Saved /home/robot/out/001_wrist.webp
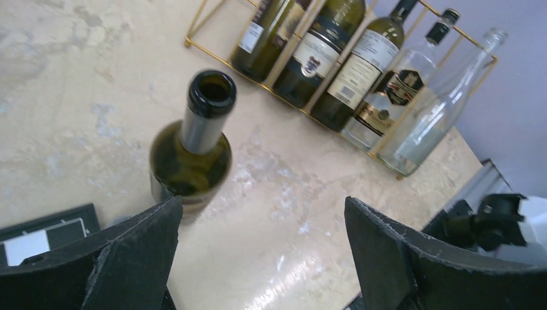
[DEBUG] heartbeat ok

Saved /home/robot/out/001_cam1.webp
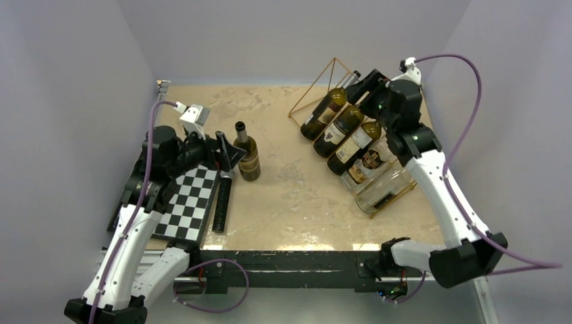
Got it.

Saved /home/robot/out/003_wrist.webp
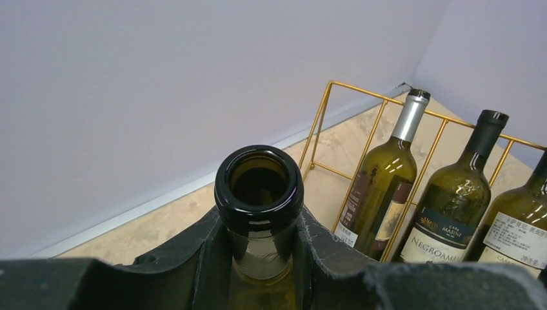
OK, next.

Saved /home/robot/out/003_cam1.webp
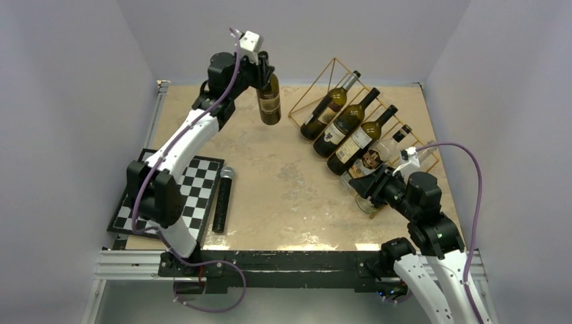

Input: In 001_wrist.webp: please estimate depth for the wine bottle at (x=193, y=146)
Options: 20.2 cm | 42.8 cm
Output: 20.2 cm
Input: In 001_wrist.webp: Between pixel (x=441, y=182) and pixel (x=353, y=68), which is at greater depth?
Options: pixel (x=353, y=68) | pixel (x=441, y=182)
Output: pixel (x=441, y=182)
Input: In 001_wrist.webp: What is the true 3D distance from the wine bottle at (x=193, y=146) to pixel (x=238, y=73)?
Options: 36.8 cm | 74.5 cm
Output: 36.8 cm
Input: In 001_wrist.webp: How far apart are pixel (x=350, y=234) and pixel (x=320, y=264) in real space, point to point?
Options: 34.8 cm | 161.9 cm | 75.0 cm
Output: 34.8 cm
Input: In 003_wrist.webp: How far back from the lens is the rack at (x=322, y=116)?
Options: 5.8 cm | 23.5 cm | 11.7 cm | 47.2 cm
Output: 47.2 cm
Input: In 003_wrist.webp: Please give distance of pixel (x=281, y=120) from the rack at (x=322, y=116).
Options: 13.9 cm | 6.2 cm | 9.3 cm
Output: 13.9 cm
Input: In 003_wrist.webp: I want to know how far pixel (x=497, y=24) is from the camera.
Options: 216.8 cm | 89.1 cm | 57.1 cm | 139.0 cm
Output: 57.1 cm
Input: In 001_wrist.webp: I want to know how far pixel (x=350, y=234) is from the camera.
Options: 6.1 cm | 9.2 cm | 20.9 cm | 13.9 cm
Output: 13.9 cm
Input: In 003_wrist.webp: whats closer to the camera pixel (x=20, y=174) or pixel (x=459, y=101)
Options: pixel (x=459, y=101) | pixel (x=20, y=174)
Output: pixel (x=20, y=174)
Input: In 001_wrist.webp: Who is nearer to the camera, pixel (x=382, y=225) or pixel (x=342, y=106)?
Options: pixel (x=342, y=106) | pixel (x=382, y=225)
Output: pixel (x=382, y=225)
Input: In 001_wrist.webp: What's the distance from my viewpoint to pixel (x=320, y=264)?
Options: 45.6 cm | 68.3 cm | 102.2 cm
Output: 45.6 cm
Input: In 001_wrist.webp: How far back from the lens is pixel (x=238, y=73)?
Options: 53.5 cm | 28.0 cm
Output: 53.5 cm
